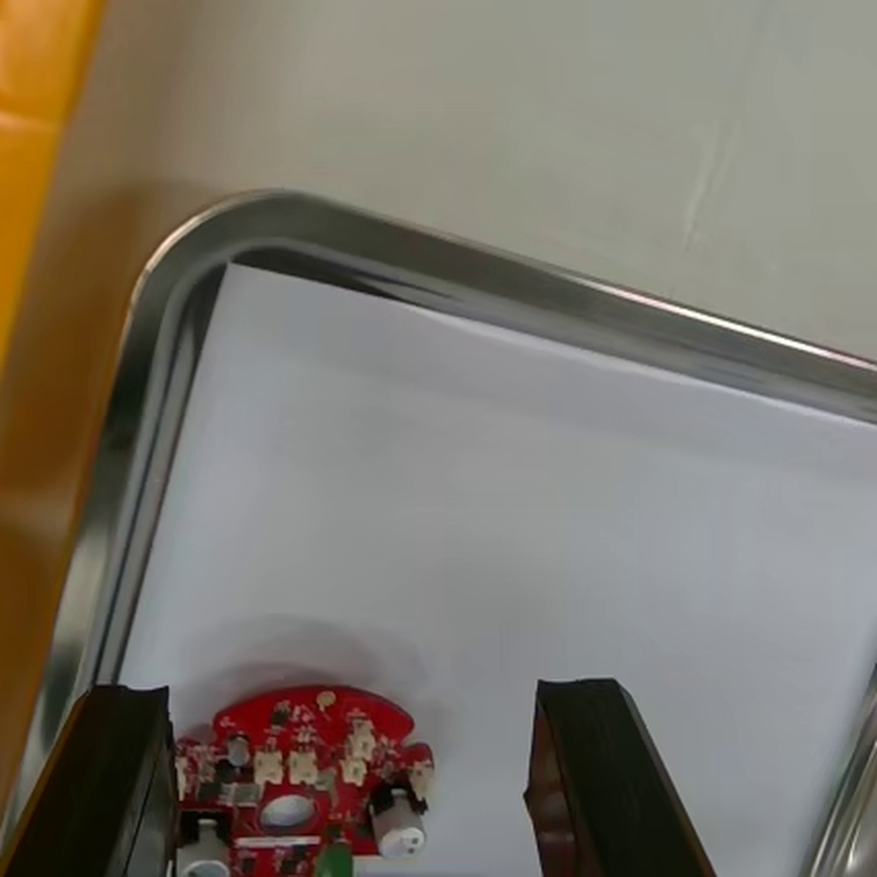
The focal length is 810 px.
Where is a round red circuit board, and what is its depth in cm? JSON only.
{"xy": [278, 783], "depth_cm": 25.7}
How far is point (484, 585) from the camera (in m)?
0.274
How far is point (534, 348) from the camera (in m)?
0.262
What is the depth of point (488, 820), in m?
0.294
